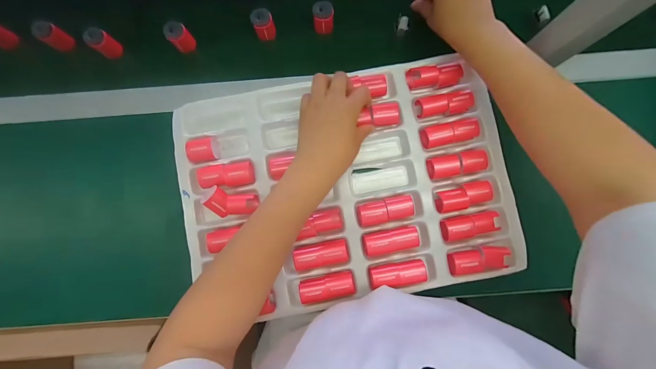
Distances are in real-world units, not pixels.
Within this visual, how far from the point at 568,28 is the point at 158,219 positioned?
79.4 centimetres

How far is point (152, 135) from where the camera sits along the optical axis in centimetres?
62.4

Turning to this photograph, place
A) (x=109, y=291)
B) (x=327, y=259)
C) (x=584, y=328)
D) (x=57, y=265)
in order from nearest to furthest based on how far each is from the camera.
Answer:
1. (x=584, y=328)
2. (x=327, y=259)
3. (x=57, y=265)
4. (x=109, y=291)

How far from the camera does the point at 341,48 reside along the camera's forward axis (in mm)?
658

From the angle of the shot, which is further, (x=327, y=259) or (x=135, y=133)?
(x=135, y=133)

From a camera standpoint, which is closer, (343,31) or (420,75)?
(420,75)

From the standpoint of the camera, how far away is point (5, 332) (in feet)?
1.646

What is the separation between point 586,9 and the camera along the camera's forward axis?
0.984 ft

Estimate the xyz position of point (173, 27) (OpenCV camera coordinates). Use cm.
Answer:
(-22.3, -22.6, 41.1)

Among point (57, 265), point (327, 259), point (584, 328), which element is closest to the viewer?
point (584, 328)

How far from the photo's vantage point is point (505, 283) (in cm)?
39.5

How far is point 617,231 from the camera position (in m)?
0.234

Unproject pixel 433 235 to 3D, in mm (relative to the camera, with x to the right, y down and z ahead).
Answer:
(146, 71, 392)

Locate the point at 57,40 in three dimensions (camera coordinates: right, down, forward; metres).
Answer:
(-0.406, -0.217, 0.428)

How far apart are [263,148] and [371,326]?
267mm

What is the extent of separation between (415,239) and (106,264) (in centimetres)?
59.7

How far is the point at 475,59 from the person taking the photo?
0.372 metres

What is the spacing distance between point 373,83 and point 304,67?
316 mm

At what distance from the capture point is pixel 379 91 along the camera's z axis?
407mm

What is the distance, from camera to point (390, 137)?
0.416 meters

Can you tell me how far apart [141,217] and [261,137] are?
40.7 cm

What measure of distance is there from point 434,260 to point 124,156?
621 mm

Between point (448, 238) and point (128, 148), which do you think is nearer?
point (448, 238)
